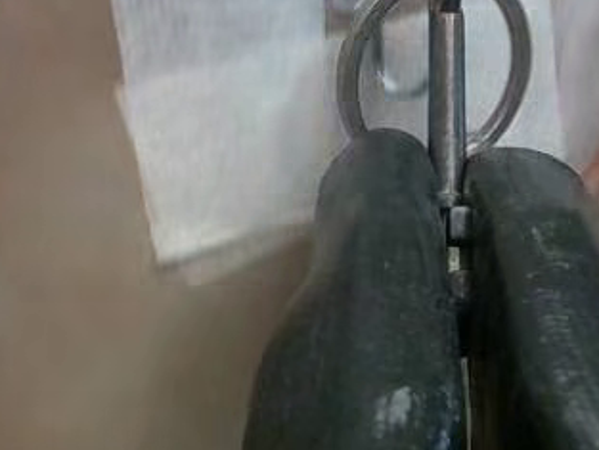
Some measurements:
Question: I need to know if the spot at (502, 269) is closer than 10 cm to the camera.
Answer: Yes

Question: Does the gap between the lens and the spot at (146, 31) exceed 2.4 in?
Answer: Yes

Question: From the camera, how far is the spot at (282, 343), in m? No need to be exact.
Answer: Approximately 0.07 m

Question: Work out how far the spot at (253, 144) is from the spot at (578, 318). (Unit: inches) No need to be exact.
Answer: Approximately 3 in

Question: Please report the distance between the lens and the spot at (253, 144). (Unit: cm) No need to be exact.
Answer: Approximately 12 cm

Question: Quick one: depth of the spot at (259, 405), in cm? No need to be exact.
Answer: Approximately 7 cm

